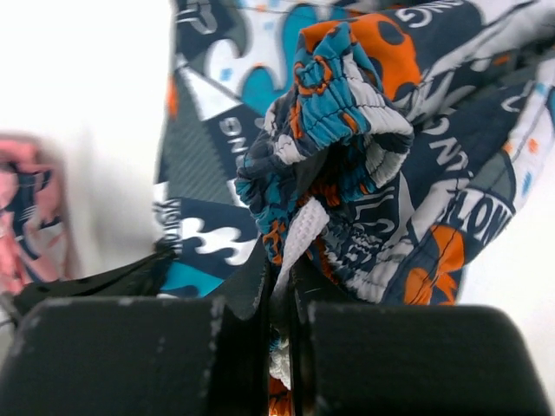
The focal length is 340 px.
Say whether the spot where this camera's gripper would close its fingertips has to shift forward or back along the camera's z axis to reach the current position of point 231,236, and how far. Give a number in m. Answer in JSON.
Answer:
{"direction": "forward", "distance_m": 0.179}

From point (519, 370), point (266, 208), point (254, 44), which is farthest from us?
point (254, 44)

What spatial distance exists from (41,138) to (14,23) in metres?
0.10

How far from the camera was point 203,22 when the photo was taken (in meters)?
0.28

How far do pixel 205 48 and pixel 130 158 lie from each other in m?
0.12

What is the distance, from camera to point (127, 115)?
1.023ft

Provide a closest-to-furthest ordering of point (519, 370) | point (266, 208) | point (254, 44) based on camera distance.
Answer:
1. point (519, 370)
2. point (266, 208)
3. point (254, 44)

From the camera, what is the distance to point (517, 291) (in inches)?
11.95

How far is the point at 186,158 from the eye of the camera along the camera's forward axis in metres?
0.32

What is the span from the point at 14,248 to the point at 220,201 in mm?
188

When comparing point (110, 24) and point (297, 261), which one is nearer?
point (297, 261)

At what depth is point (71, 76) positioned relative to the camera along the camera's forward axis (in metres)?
0.31

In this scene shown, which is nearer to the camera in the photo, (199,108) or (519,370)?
(519,370)

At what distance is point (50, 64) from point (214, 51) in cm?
15.6

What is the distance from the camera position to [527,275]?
298 mm

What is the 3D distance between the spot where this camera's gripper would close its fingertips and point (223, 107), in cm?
18.7

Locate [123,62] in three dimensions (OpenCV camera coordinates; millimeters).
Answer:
(-138, -128, 300)

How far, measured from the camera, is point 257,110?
291 millimetres

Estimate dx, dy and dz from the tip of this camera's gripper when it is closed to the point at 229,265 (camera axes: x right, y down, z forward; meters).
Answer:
(-0.049, 0.040, 0.185)

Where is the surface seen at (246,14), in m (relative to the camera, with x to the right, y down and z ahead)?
(-0.027, -0.156, 0.274)

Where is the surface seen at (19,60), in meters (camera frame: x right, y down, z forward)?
(-0.240, -0.136, 0.313)

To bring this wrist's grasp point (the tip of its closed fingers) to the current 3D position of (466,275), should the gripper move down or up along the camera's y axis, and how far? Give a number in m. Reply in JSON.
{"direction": "down", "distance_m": 0.044}

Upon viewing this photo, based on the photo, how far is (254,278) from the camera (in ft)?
0.34

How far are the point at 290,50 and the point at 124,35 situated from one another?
0.14 metres

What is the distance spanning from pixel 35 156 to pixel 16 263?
0.10m

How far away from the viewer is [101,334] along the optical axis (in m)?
0.03
